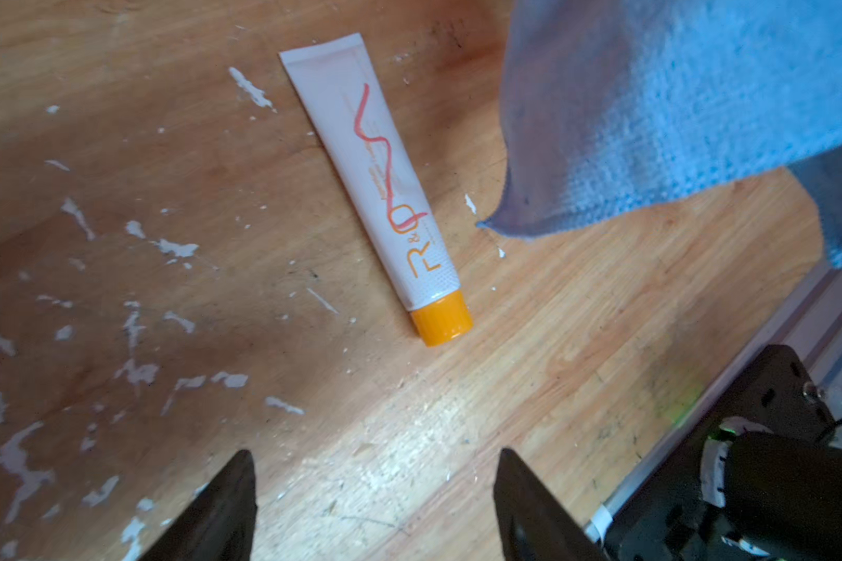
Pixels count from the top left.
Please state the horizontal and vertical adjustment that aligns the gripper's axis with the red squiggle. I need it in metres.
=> 0.005 right / 0.062 up
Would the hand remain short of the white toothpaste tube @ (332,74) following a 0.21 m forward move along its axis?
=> no
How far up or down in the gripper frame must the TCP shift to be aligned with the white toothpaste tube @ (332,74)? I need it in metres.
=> 0.092 up
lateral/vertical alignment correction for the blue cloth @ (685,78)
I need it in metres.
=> 0.083 right / 0.089 up
